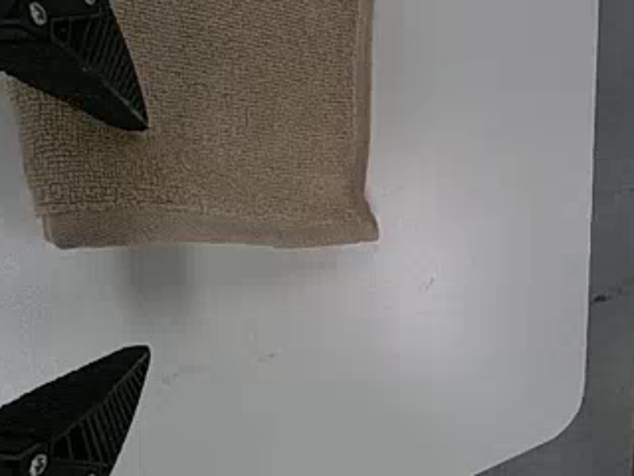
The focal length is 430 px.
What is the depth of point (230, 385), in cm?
23.4
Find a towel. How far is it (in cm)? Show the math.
Pixel: (238, 119)
Edge pixels: (20, 123), (369, 123)
Size in pixels = 369 - 20 = 349 px
Physical size ≈ 15.9 cm
Depth = focal length × physical size / size in pixels = 430 × 15.9 / 349 = 19.6 cm
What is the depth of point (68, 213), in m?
0.154
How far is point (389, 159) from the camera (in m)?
0.257
